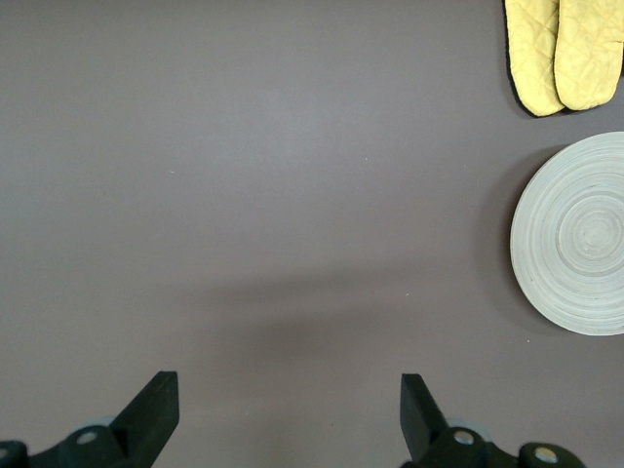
point (37, 96) z-depth (cm) = 52.0
point (281, 140) depth from viewpoint (cm) = 53.8
point (81, 122) camera range (cm) = 52.6
point (479, 159) camera depth (cm) = 55.2
range to point (591, 169) (cm) = 53.4
